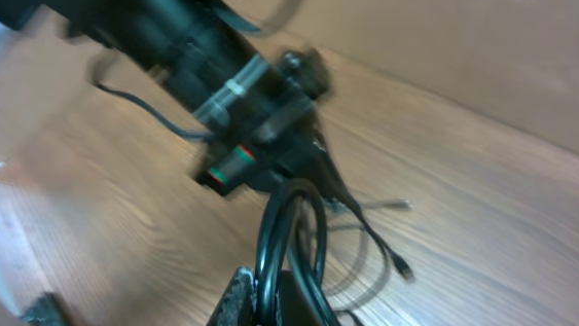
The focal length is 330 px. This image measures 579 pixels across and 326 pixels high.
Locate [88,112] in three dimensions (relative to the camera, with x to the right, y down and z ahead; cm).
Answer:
(-50.3, -12.7, 81.0)

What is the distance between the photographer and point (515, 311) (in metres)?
0.461

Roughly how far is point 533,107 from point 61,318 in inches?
33.43

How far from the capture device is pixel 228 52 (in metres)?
0.177

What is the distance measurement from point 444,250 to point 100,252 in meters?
0.598

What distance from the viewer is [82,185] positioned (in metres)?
0.693

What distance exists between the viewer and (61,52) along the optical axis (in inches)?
30.22

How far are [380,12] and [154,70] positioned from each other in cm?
55.0

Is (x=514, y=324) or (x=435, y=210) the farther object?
(x=435, y=210)

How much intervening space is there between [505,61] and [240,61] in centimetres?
51.6

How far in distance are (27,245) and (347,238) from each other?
2.061ft

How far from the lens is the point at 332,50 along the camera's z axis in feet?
2.554

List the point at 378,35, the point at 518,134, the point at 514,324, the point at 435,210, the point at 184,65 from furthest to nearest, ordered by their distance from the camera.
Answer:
the point at 378,35 > the point at 518,134 > the point at 435,210 > the point at 514,324 > the point at 184,65

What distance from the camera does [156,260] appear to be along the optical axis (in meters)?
0.578

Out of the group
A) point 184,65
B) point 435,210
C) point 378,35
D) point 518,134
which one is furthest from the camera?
point 378,35

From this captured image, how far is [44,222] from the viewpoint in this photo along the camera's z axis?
660 mm

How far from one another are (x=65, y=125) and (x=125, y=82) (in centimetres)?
18.3

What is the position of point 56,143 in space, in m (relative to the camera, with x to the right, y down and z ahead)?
(-0.563, -0.047, 0.773)

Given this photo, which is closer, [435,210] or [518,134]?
[435,210]

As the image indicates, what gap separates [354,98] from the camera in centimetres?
69.7

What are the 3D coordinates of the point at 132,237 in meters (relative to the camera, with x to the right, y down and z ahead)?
(-0.296, 0.139, 0.611)

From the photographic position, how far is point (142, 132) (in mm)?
744

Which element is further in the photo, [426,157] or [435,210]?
[426,157]
